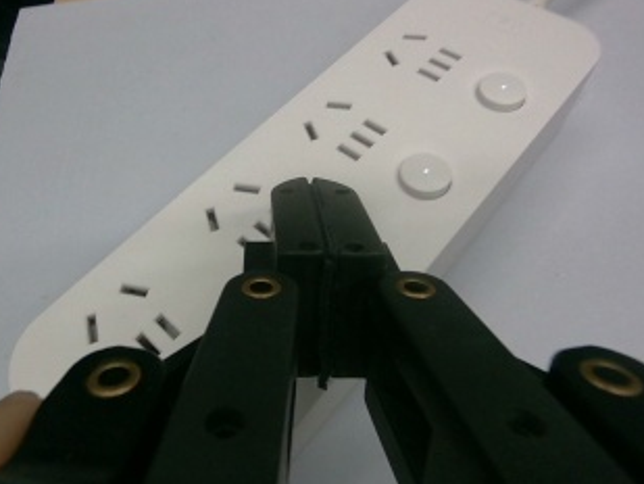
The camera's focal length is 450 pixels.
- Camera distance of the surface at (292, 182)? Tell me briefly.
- 11.9 centimetres or so.
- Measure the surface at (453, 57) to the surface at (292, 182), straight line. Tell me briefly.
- roughly 8.0 centimetres
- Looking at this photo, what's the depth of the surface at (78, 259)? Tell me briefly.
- Looks like 15.4 centimetres.
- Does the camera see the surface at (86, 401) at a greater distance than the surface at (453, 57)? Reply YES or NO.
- NO
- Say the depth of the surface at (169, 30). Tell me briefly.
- 21.6 centimetres.
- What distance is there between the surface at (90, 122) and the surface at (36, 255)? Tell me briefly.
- Roughly 6.6 centimetres in a straight line.
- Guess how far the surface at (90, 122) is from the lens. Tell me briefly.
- 18.7 centimetres from the camera.
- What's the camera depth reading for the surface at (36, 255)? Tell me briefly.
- It's about 15.5 centimetres away.
